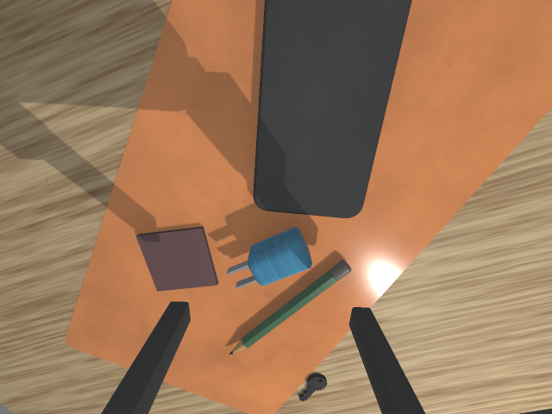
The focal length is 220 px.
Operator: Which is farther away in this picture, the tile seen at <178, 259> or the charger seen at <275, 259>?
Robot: the tile
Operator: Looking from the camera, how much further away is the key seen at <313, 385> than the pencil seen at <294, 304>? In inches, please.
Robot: 1.6 in
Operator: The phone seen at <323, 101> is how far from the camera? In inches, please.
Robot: 4.9 in
